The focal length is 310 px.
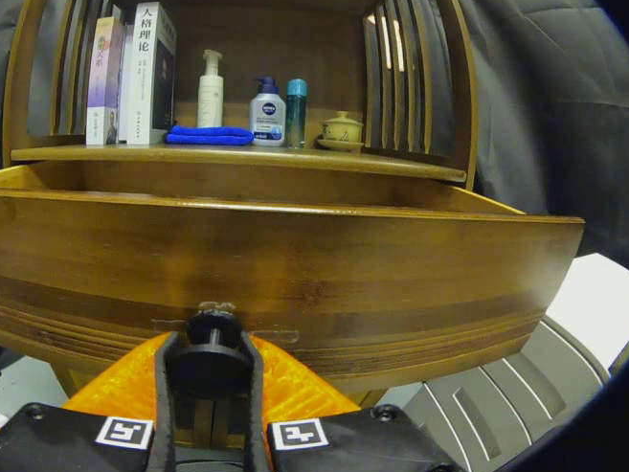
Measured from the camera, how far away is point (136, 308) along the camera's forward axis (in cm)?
13.6

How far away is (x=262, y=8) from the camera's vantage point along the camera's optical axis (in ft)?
1.656

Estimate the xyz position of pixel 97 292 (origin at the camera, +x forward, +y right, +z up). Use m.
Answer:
(0.128, -0.106, -0.036)

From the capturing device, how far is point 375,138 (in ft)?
2.027

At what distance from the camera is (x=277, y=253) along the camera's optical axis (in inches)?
5.60

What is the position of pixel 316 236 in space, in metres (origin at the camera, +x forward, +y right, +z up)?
(0.145, 0.001, 0.000)

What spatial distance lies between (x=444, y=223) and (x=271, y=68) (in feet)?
1.881

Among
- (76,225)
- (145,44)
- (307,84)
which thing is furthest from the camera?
(307,84)

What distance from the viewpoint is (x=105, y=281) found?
5.01 inches

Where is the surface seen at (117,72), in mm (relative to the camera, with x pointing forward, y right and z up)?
(336, -274, 284)

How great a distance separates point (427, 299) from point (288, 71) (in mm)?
593

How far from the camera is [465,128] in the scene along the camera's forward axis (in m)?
0.330

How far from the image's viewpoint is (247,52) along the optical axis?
0.536m

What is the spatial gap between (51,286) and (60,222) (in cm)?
4.5

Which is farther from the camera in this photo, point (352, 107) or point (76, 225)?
point (352, 107)

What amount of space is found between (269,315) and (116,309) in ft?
0.261

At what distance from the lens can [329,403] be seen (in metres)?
0.091

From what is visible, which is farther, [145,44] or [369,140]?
[369,140]

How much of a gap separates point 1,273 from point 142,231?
0.336ft

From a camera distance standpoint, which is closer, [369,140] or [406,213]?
[406,213]

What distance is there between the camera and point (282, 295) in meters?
0.151

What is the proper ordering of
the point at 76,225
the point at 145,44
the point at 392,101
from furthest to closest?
the point at 392,101, the point at 145,44, the point at 76,225

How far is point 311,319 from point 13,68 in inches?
16.53
